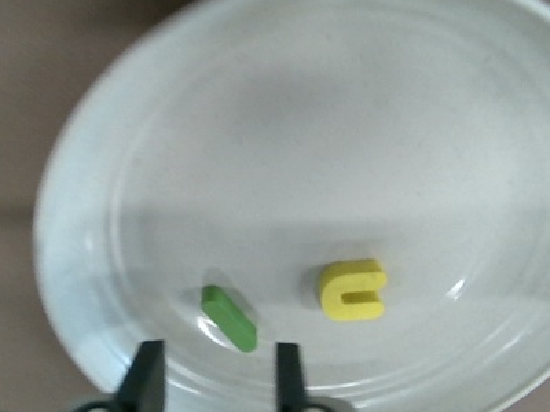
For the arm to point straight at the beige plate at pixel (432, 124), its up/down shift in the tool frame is 0.077 m up.
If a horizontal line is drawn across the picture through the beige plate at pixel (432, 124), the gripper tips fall below it.
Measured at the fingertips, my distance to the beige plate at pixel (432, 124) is 0.103 m.
